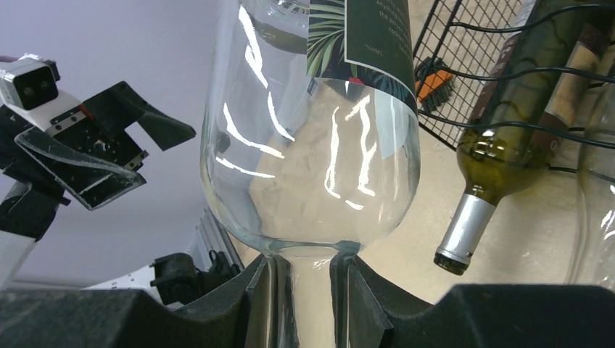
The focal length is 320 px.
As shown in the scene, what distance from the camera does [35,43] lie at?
0.599 meters

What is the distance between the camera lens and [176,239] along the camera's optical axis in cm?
89.1

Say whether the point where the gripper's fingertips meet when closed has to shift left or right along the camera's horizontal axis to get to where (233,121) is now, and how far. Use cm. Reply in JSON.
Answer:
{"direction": "left", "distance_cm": 2.5}

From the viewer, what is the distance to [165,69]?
713 millimetres

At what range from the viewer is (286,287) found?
0.110 m

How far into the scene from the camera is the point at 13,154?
1.239 feet

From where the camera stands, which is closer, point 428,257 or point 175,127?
point 428,257

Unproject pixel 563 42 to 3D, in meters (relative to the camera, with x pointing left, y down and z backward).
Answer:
(-0.193, -0.104, -0.240)

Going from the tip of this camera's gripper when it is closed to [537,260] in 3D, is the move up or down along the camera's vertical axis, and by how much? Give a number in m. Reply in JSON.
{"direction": "down", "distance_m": 0.037}

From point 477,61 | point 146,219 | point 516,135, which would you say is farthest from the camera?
point 146,219

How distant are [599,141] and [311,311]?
0.249 m

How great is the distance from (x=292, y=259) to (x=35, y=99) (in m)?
0.394

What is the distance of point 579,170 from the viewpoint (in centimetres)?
26.5

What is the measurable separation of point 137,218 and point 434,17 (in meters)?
0.809

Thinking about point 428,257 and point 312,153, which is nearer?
point 312,153

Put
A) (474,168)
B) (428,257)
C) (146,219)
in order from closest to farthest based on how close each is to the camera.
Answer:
1. (474,168)
2. (428,257)
3. (146,219)

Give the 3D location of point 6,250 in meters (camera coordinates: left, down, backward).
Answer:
(0.412, 0.098, -0.418)

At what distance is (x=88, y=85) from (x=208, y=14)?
301mm

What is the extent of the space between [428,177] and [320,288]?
0.308 meters

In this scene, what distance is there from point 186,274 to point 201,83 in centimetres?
44.6

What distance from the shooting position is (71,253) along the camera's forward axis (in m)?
0.775

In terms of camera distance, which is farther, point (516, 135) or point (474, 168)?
point (474, 168)

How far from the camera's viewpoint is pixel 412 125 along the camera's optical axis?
11.9cm

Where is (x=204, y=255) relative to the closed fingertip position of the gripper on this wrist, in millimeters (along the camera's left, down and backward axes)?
(278, 164, -663)

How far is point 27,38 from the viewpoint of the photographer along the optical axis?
1.943ft

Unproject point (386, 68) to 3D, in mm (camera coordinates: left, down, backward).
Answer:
(-26, -38, -111)

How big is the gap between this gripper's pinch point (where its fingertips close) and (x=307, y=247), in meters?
0.037
